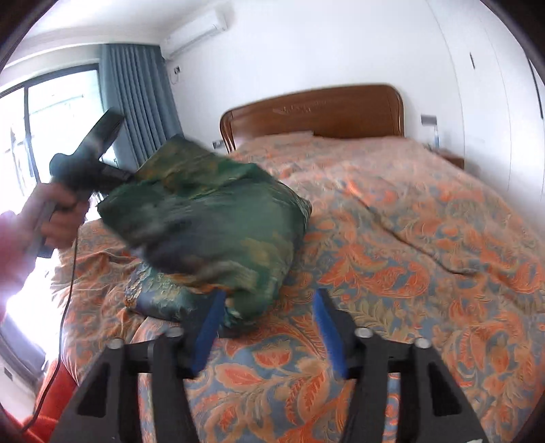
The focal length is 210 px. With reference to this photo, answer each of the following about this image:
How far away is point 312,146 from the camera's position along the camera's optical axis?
1338 millimetres

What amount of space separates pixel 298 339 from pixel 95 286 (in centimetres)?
48.4

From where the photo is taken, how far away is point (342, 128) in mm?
1443

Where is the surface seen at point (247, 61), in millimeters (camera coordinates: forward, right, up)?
(1495, -208, 1651)

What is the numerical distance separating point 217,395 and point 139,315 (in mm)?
223

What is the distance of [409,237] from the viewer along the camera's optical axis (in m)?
0.320

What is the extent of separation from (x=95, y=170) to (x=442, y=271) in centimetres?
46.4

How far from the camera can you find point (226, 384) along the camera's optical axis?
0.180 meters

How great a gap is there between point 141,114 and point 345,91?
82.51 inches

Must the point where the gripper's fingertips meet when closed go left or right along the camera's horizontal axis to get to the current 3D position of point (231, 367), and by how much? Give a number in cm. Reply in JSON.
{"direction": "left", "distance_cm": 4.4}

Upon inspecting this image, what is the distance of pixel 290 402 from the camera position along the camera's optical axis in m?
0.154

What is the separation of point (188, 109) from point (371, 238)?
2592 millimetres

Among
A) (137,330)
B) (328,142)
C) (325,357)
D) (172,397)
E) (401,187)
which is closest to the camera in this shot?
(172,397)

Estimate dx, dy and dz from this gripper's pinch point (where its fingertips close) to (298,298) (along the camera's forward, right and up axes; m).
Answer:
(0.150, 0.040, -0.053)

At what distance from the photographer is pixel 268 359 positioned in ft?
0.671

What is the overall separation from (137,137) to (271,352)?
2461 millimetres

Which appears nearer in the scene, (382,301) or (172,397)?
(172,397)

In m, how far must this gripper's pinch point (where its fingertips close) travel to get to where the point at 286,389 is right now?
0.127

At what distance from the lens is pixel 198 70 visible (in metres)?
1.726

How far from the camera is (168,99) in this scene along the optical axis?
1975 millimetres

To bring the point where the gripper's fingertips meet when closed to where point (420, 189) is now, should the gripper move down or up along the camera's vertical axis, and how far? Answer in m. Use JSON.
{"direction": "up", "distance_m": 0.165}

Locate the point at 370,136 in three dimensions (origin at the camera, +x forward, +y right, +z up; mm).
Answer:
(1374, 791, 764)

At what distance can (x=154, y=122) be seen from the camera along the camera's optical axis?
75.93 inches

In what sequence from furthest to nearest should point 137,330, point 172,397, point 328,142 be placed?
point 328,142, point 137,330, point 172,397

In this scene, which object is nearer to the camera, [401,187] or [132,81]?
[401,187]

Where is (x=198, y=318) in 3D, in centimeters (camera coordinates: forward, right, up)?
(8.3, -3.1, -3.7)

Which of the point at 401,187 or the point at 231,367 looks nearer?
the point at 231,367
